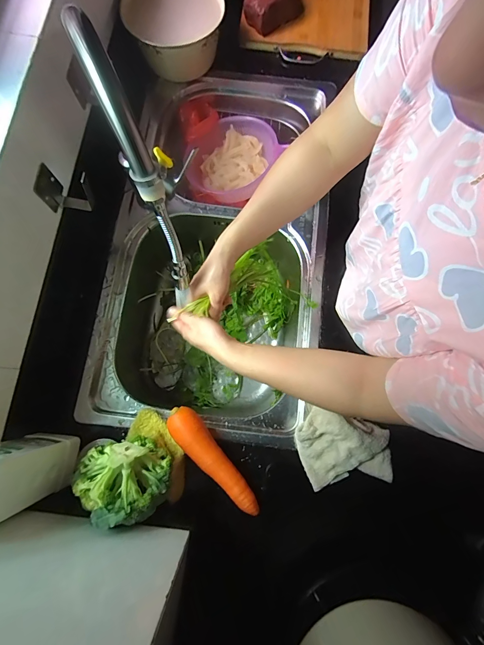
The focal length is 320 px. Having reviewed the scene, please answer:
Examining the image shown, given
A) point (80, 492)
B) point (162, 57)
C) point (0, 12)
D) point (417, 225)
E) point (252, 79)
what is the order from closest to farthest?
point (417, 225) → point (80, 492) → point (0, 12) → point (162, 57) → point (252, 79)

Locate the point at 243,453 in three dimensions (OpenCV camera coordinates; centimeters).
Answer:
(0.2, 22.3, 53.8)

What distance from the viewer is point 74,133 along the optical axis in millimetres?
574

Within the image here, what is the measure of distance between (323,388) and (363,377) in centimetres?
4.9

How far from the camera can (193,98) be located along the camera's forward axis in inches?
29.11

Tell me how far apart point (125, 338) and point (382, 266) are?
25.56 inches

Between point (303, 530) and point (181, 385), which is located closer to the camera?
point (303, 530)

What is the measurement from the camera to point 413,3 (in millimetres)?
262

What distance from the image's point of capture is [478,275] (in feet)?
0.773

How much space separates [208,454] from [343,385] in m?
0.245

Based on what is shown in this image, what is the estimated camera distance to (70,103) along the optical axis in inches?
21.37

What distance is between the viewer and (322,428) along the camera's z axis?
52.1cm

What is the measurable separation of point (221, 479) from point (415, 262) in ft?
1.355

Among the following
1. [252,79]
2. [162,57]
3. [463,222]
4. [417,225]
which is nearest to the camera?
[463,222]

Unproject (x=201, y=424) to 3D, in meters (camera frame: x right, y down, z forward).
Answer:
(-0.064, 0.165, 0.508)

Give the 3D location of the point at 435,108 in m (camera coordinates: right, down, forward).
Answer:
(0.164, -0.181, 0.268)

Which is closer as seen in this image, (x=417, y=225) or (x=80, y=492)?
(x=417, y=225)

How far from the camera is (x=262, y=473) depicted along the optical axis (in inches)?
20.84

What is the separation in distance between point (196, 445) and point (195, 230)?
1.586ft

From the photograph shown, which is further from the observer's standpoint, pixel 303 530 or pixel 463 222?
pixel 303 530

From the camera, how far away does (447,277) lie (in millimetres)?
261

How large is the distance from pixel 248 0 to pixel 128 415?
0.929 metres

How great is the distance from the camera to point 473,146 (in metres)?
0.238
